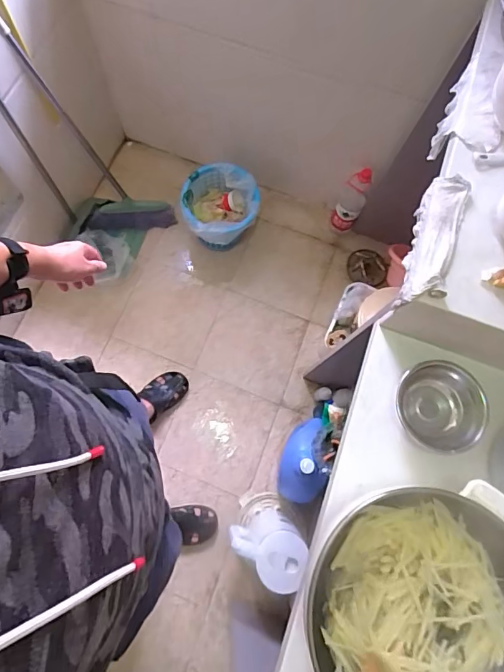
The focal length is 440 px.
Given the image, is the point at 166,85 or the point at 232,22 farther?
the point at 166,85

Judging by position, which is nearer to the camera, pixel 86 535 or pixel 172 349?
pixel 86 535

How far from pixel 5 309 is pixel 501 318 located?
646mm

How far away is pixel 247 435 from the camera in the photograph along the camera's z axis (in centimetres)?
143.4

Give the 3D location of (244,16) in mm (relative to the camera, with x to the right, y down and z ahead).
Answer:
(-22, -858, 1093)

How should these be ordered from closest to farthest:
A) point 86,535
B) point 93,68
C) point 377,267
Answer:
point 86,535 → point 93,68 → point 377,267

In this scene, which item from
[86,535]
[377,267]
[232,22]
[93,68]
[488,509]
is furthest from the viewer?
[377,267]

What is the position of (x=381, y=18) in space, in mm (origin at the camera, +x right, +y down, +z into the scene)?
(280, -695, 905)

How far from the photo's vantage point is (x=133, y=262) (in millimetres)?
1409

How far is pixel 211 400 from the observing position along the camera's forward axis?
1433 mm

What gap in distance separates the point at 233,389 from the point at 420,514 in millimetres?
879

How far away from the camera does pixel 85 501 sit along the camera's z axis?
0.341 m

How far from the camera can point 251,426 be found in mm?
1437

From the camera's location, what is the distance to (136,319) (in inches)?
55.76

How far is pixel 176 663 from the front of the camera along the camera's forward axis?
1.310 m

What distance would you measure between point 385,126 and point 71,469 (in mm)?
1214

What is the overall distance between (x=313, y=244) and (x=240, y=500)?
34.54 inches

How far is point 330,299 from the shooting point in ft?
5.183

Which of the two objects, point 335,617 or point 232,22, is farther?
point 232,22

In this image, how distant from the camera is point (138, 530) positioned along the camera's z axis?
40.3 cm

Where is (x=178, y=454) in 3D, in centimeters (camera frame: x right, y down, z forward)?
(-23.1, 35.3, 139.1)

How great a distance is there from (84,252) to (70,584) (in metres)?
0.498

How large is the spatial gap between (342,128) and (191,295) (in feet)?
2.337
